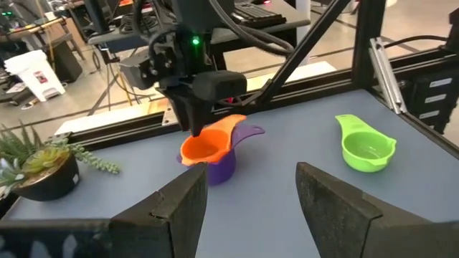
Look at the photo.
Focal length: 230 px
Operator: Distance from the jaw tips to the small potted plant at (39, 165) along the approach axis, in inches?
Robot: ~9.1 inches
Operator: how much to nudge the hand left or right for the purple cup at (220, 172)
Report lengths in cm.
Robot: left: 2.7 centimeters
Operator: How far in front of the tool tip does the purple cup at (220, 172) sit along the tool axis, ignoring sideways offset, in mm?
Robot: ~211 millimeters
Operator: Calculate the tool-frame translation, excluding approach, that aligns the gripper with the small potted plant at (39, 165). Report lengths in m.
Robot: left: 0.321 meters and down: 0.122 meters
